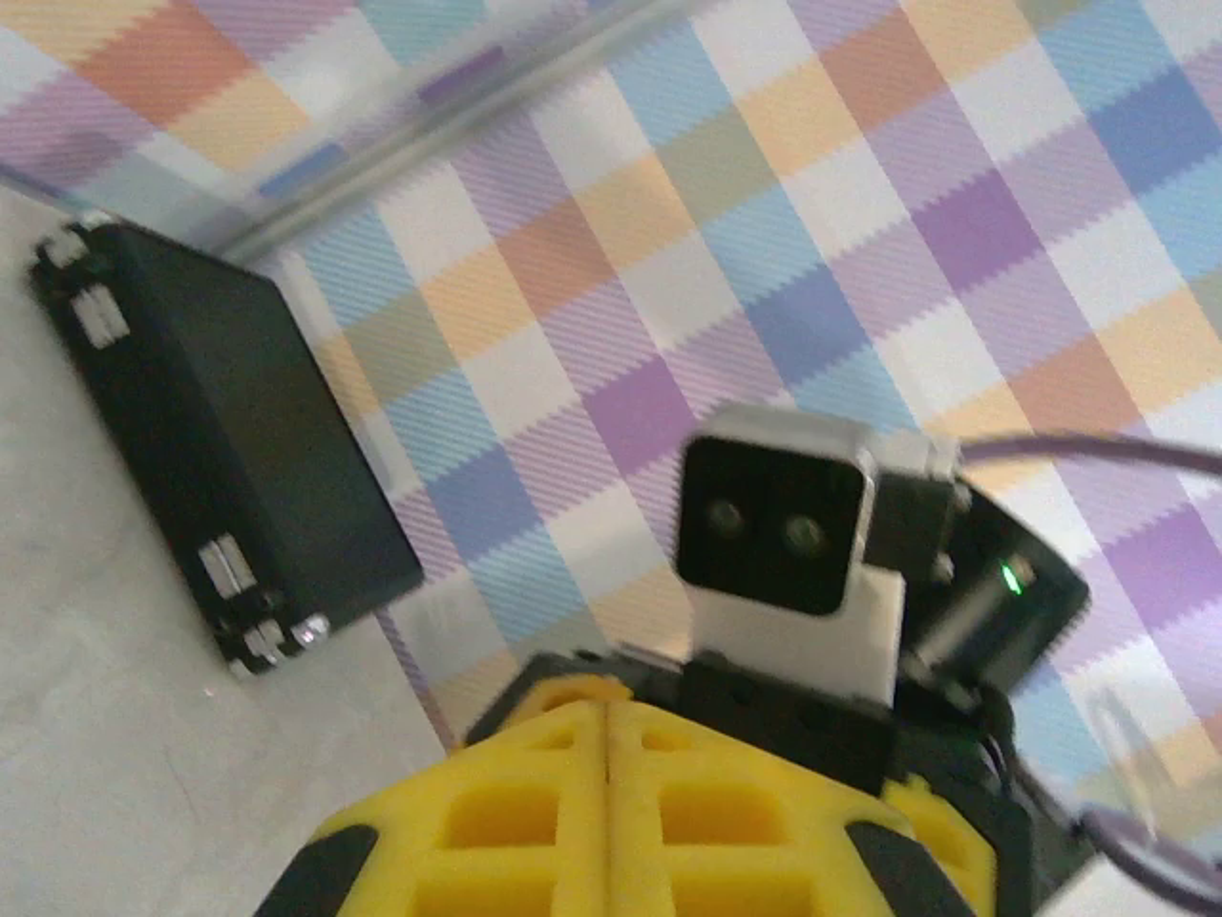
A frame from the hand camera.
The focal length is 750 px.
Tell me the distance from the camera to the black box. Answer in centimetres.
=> 44.2 cm
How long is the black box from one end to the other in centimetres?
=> 28.3 cm
